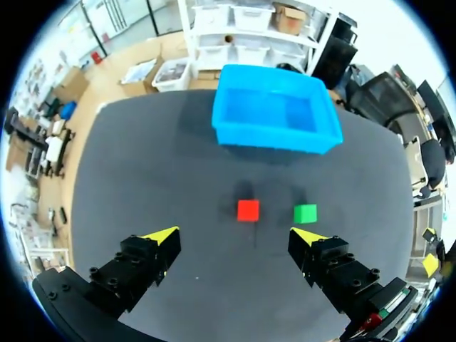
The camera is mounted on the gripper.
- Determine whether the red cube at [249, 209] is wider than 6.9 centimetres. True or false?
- False.
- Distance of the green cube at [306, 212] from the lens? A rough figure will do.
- Roughly 22 centimetres.
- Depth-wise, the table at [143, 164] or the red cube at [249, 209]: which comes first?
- The red cube.
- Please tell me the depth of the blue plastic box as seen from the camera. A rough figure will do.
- Roughly 23 centimetres.
